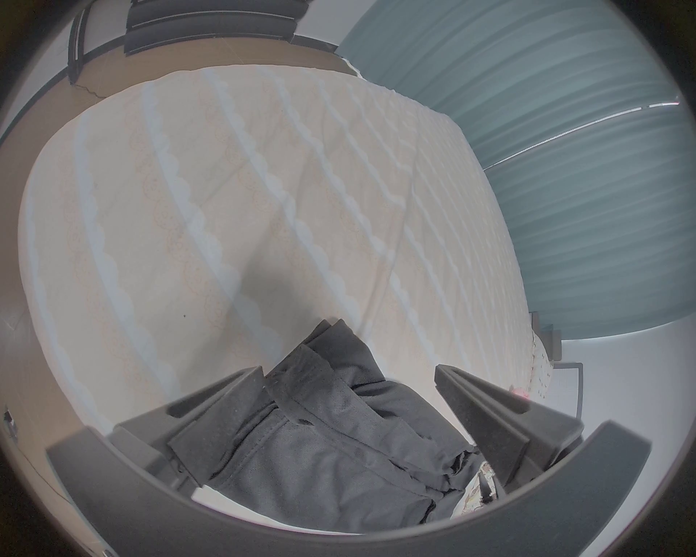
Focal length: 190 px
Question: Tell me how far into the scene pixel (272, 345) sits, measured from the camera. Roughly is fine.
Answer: approx. 14 centimeters

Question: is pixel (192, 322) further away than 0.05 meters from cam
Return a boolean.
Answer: true

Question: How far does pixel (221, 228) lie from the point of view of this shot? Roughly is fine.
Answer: approx. 13 centimeters

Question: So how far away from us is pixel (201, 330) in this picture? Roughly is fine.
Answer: approx. 11 centimeters

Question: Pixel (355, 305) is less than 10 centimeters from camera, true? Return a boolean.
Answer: false

